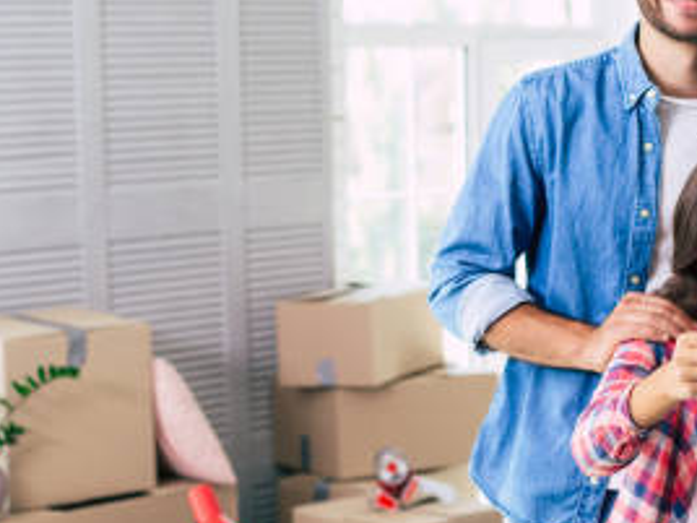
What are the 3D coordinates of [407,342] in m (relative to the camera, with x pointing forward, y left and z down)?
(4.44, -0.14, 0.20)

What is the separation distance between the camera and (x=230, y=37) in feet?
15.1

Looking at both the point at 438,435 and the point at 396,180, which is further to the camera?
the point at 396,180

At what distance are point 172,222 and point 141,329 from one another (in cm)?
56

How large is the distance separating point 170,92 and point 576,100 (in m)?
2.53

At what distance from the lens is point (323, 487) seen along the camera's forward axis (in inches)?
173

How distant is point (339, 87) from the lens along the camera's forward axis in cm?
491

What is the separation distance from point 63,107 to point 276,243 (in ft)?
2.36

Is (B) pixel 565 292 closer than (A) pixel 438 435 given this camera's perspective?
Yes

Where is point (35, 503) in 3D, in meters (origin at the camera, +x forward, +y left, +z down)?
(3.86, 0.67, 0.52)

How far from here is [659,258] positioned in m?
2.06

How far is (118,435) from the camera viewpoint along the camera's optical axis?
3988 mm

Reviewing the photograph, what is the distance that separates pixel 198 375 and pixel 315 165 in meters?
0.66

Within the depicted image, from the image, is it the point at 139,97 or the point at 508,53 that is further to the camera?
the point at 508,53

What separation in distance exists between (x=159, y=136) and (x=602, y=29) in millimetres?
1877

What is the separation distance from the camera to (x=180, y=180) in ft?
14.9

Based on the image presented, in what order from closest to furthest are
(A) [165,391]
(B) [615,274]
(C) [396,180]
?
(B) [615,274] → (A) [165,391] → (C) [396,180]

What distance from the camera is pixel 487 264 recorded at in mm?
2089

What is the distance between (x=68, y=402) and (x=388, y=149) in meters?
1.67

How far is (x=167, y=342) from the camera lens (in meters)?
4.54

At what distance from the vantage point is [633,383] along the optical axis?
6.09 feet

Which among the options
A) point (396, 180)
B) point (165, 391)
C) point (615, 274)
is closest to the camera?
point (615, 274)

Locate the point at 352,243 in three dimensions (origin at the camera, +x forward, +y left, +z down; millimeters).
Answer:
(5212, -11, -52)
